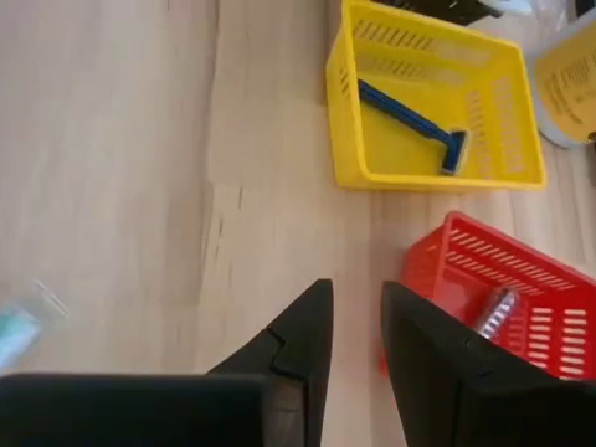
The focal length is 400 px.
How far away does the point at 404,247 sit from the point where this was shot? approximately 28.5 centimetres
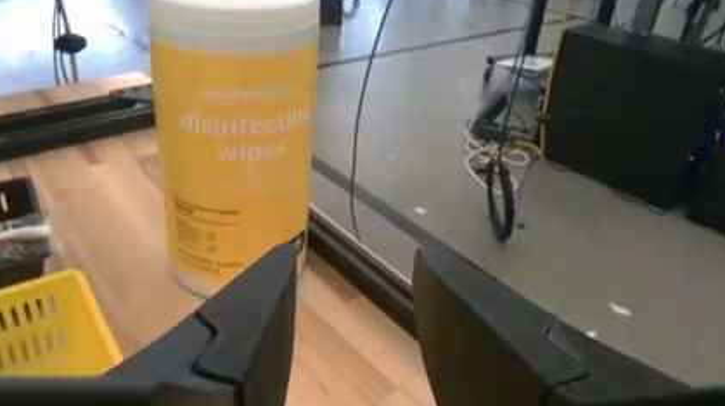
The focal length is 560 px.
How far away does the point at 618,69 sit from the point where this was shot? approximately 222.9 centimetres
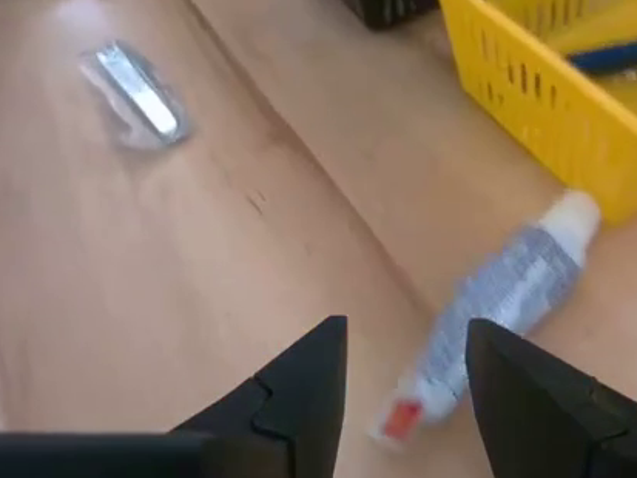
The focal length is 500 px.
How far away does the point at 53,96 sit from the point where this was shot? approximately 27.2 centimetres
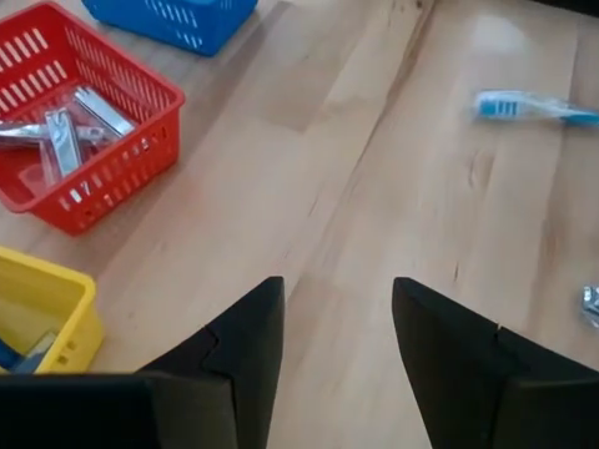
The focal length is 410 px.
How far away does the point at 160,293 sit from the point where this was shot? approximately 24.0 centimetres
